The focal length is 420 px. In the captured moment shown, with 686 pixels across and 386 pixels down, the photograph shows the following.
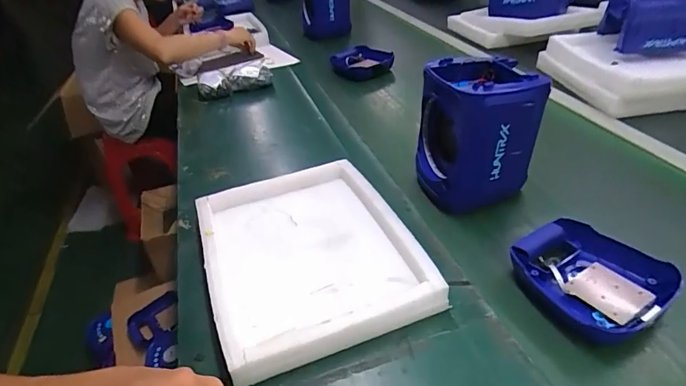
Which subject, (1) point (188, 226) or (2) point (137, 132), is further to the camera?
(2) point (137, 132)

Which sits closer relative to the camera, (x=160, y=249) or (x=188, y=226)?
(x=188, y=226)

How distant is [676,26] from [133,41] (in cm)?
151.9

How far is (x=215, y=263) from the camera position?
60.0 cm

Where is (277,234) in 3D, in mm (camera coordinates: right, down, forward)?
(-109, 69, 700)

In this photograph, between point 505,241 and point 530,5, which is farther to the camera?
point 530,5

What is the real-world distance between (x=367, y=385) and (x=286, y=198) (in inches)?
14.32

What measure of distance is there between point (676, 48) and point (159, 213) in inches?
66.06

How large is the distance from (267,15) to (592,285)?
2070 mm

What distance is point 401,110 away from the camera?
3.666 feet

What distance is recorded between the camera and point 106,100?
1.500 m

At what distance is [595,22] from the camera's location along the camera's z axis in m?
1.419

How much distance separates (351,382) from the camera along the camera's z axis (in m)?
0.483

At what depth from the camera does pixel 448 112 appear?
2.221 feet

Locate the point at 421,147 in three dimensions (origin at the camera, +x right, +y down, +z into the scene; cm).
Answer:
(15.1, -8.6, 80.6)

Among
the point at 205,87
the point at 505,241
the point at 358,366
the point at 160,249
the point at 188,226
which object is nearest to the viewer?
the point at 358,366

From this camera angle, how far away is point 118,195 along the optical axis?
6.082 ft

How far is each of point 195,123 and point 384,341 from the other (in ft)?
2.641

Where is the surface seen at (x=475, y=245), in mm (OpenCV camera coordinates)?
(213, 84, 678)

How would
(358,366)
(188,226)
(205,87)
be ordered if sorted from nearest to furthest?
(358,366)
(188,226)
(205,87)

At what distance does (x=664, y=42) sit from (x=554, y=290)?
89.5 cm

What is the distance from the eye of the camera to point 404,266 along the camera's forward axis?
584 millimetres

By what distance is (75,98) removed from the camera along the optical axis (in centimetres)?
178.6
